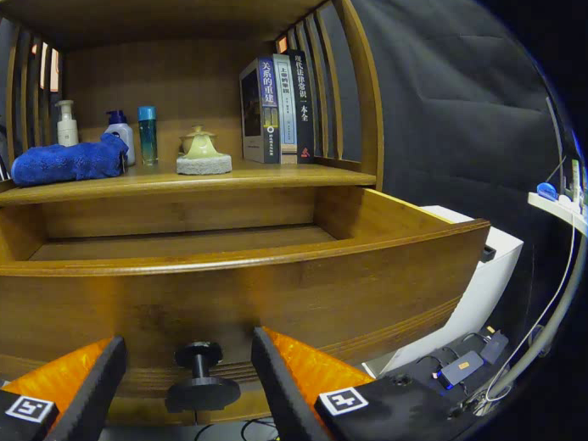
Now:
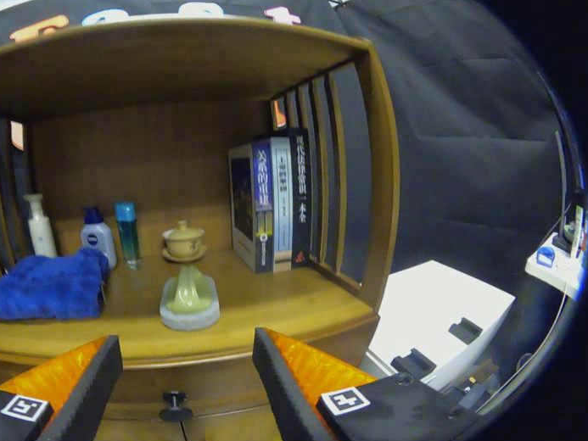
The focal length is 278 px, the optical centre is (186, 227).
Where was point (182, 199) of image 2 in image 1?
[198, 113]
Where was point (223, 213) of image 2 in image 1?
[234, 125]
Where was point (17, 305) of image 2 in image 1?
[39, 168]
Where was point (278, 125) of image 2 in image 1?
[281, 50]
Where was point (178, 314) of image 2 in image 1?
[193, 159]
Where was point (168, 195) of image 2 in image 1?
[185, 109]
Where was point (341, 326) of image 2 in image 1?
[345, 181]
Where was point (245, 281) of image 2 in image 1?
[254, 166]
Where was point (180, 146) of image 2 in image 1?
[197, 70]
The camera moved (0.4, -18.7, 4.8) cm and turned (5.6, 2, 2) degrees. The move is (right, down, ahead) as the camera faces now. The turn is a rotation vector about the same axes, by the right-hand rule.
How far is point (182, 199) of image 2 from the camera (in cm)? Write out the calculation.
In image 1: (198, 113)
Lens distortion: too large to triangulate
Depth: about 60.8 cm
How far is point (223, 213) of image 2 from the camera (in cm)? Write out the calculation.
In image 1: (234, 125)
Lens distortion: too large to triangulate
Depth: about 62.7 cm
